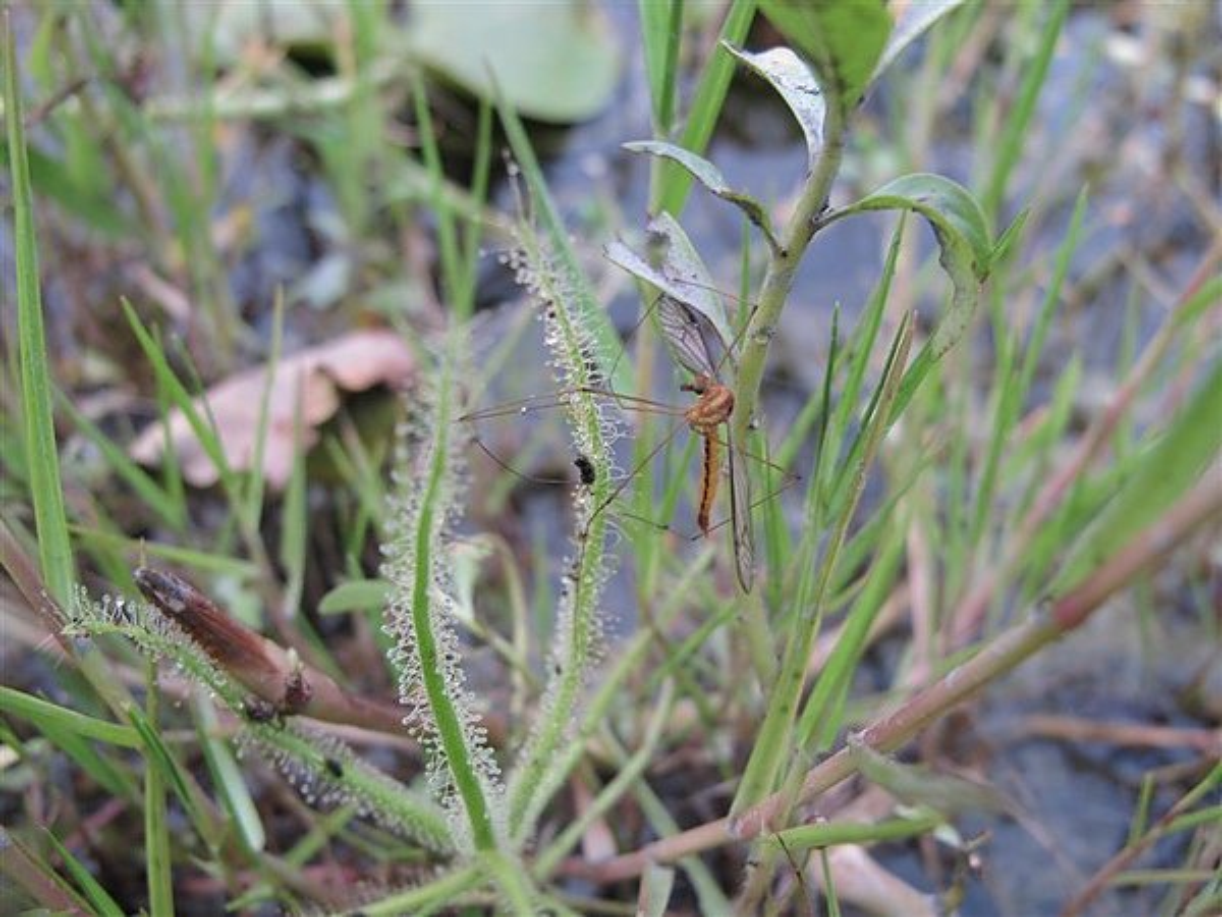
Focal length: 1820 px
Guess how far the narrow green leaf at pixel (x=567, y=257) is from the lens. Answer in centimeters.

About 18 cm.

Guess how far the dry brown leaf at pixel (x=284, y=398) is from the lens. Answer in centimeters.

About 25 cm.

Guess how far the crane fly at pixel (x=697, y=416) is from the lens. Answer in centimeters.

About 15 cm.

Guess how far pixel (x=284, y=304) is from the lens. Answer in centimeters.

About 30 cm.

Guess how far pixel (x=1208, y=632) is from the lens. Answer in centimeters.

About 24 cm.

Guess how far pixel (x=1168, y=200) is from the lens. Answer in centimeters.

About 32 cm.

